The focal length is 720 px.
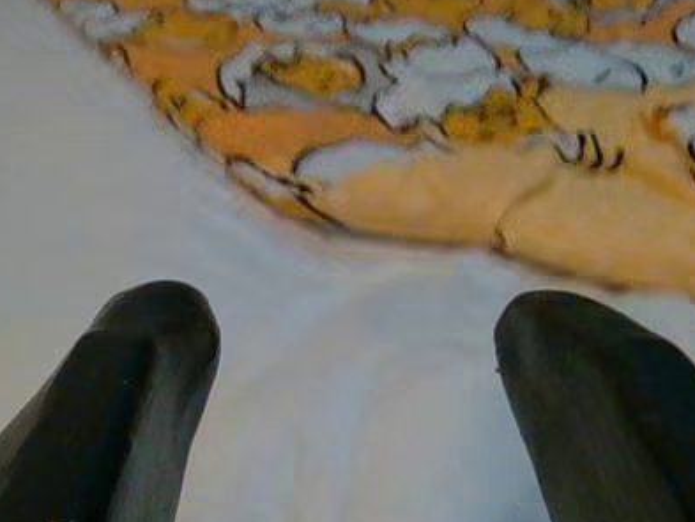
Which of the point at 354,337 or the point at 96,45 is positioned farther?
the point at 96,45

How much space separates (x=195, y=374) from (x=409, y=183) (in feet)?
1.339

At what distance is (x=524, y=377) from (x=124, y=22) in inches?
33.71

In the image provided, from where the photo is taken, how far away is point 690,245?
0.445m

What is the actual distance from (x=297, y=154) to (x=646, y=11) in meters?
0.595

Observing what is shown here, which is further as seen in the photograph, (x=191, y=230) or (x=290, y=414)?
(x=191, y=230)

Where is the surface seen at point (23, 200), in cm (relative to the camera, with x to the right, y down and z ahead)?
(-23.7, -4.3, 51.2)

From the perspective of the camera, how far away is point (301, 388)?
366 millimetres

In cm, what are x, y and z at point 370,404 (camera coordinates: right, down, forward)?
(1.1, 7.1, 35.9)

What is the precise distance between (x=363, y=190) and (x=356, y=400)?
178 millimetres

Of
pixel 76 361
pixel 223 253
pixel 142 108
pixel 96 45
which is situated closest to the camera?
pixel 76 361

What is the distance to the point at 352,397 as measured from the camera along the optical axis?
36.1 centimetres

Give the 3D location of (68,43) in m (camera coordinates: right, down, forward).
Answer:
(-0.319, -0.248, 0.800)

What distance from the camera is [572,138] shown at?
56.2 centimetres

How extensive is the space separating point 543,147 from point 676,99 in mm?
218

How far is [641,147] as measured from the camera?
0.529 metres

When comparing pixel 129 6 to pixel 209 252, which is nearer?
pixel 209 252

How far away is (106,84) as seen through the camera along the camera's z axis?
2.301 feet

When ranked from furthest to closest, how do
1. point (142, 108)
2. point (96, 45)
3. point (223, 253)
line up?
point (96, 45) > point (142, 108) > point (223, 253)

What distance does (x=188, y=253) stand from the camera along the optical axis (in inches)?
18.21

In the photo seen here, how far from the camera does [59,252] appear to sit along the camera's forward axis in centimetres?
45.9

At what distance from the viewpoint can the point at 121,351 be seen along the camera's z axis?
0.251ft

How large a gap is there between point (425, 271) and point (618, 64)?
0.443 metres
